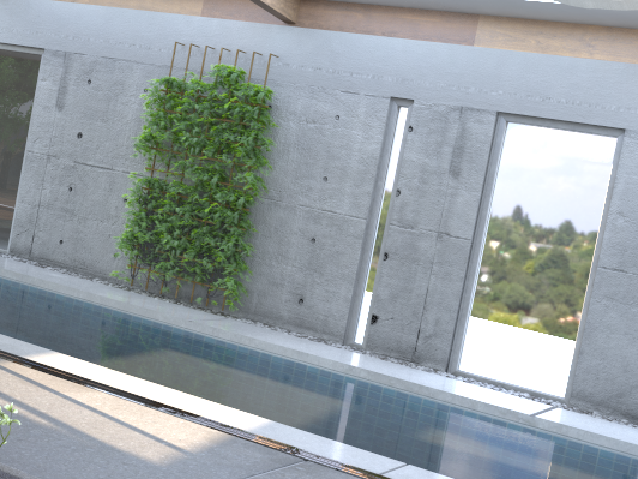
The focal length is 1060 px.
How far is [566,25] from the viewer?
384 inches

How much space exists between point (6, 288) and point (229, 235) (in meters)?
2.28

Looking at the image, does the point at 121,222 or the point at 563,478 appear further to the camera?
the point at 121,222

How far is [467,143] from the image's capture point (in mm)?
10020

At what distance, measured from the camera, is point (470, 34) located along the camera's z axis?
10.2 m

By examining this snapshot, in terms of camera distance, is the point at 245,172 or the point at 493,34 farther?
the point at 245,172

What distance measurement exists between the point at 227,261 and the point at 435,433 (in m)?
4.00

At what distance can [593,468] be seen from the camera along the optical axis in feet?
24.4

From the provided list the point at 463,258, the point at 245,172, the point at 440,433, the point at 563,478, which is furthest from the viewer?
the point at 245,172

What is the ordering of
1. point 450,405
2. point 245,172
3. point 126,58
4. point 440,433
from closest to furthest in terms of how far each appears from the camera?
1. point 440,433
2. point 450,405
3. point 245,172
4. point 126,58

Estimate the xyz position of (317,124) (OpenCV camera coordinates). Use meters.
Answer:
(-0.02, -1.16, 10.76)

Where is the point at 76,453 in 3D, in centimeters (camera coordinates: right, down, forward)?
(-119, 104, 517)

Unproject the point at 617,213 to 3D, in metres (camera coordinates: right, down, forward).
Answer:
(2.60, -0.23, 9.37)

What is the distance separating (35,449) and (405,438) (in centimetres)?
290

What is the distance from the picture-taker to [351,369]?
30.7 ft

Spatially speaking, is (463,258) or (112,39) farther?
(112,39)

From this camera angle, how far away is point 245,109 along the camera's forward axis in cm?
1081

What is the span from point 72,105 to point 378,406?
5.95 m

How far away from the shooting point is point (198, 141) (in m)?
11.0

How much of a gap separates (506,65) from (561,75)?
1.72ft

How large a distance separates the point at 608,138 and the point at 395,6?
2516 millimetres

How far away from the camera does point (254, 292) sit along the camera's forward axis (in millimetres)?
11005

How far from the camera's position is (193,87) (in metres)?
11.1
